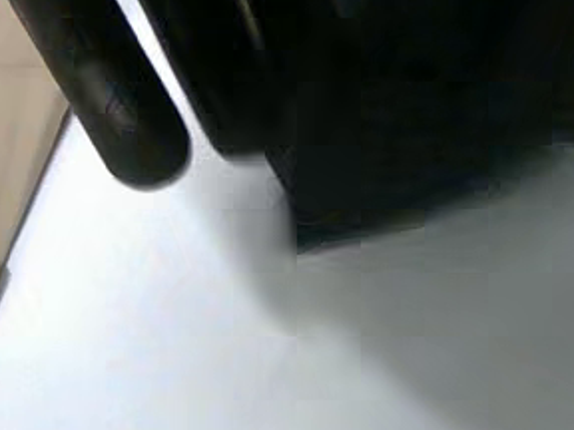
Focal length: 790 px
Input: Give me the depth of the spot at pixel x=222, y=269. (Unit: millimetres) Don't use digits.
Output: One hundred eighty-seven millimetres
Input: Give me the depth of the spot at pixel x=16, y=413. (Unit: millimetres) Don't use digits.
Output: Two hundred eight millimetres
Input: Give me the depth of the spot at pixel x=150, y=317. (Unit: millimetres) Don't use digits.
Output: One hundred ninety-five millimetres
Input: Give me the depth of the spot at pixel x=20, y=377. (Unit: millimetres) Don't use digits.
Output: Two hundred fourteen millimetres
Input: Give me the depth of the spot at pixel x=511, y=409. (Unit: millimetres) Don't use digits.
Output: One hundred thirty-seven millimetres
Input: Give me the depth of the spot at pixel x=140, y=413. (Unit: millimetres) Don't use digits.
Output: One hundred eighty-three millimetres
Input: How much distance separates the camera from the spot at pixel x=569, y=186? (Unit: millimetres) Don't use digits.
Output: One hundred fifty millimetres
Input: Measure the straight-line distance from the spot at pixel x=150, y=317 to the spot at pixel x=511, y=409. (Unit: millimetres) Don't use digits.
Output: Ninety-three millimetres
